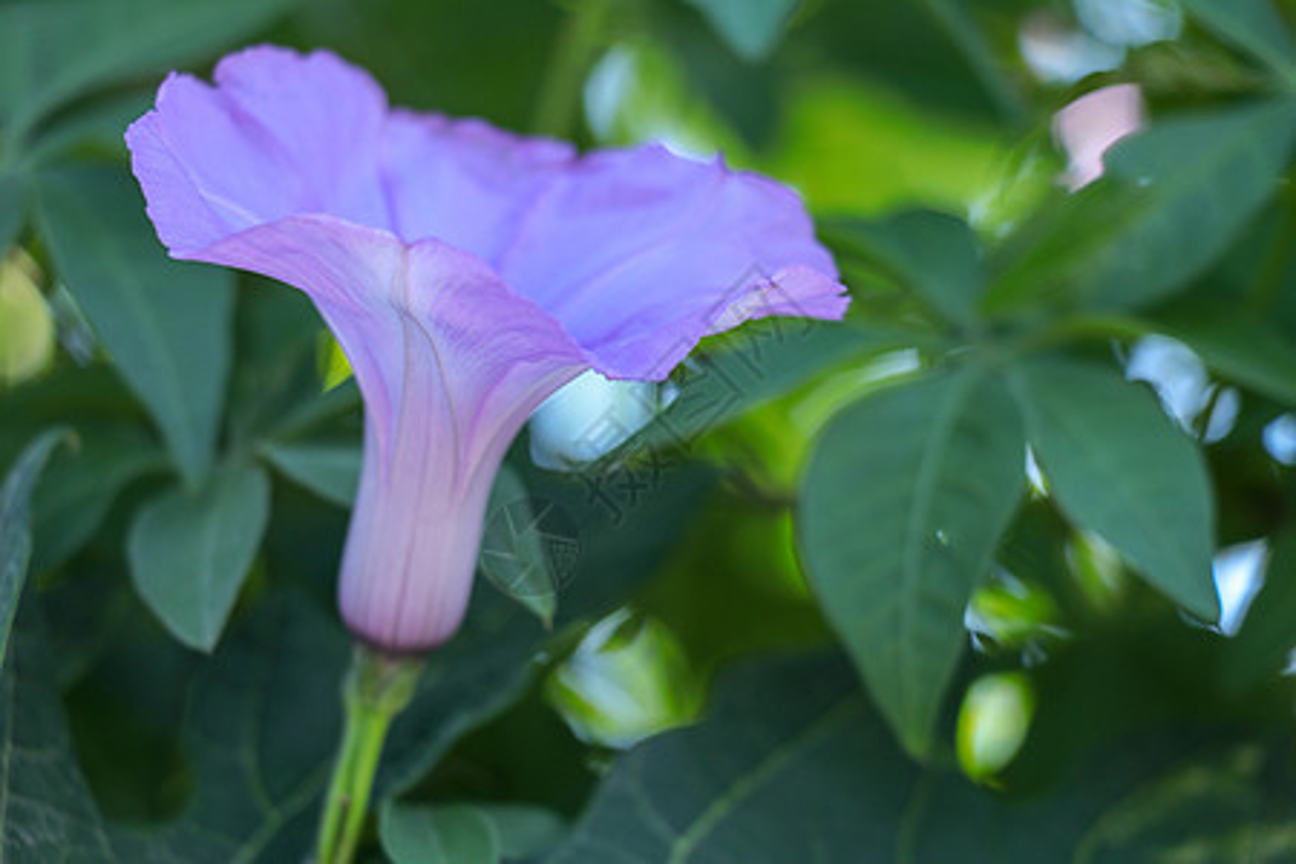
Question: Tell me if the green leaf at [911, 531] is wider than 10 millimeters. Yes or no?
Answer: Yes

Question: wondering how long the green leaf at [911, 531] is
A rough figure will do.
Answer: Probably 43 millimeters.

